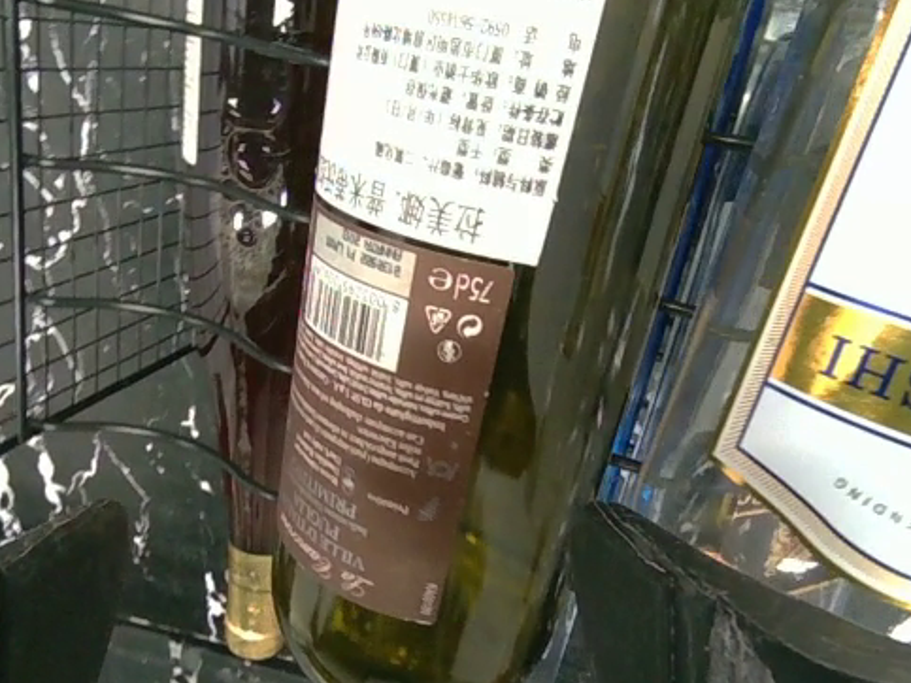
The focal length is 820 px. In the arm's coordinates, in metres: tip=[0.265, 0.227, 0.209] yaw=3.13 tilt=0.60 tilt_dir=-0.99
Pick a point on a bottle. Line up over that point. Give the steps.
Bottle: pixel (529, 74)
Going straight down, the gripper lands at: (379, 486)
Offset right in the image: about 0.025 m
Offset up in the image: about 0.074 m
Image right, in the arm's axes = (cos(yaw), sin(yaw)) = (cos(3.13), sin(3.13)) = (-1.000, 0.012)
Image up, in the arm's axes = (-sin(yaw), cos(yaw)) = (-0.012, -1.000)
Move = offset right * image right + offset up * image up = 0.025 * (-1.000, 0.012) + 0.074 * (-0.012, -1.000) = (-0.026, -0.074) m
Goal = tip + move = (0.265, 0.227) + (-0.026, -0.074) = (0.239, 0.153) m
Distance to move = sqrt((-0.026)^2 + (-0.074)^2) = 0.078 m
Lined up before moving (within 0.02 m)? 0.078 >= 0.02, so no
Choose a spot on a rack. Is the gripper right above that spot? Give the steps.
Rack: pixel (61, 36)
Going straight down, the gripper lands at: (379, 486)
Offset right in the image: about -0.206 m
Offset up in the image: about 0.095 m
Image right, in the arm's axes = (cos(yaw), sin(yaw)) = (cos(3.13), sin(3.13)) = (-1.000, 0.012)
Image up, in the arm's axes = (-sin(yaw), cos(yaw)) = (-0.012, -1.000)
Move = offset right * image right + offset up * image up = -0.206 * (-1.000, 0.012) + 0.095 * (-0.012, -1.000) = (0.205, -0.097) m
Goal = tip + move = (0.265, 0.227) + (0.205, -0.097) = (0.470, 0.130) m
Distance to move = sqrt(0.205^2 + (-0.097)^2) = 0.227 m
Lined up (within 0.02 m)? 0.227 >= 0.02, so no
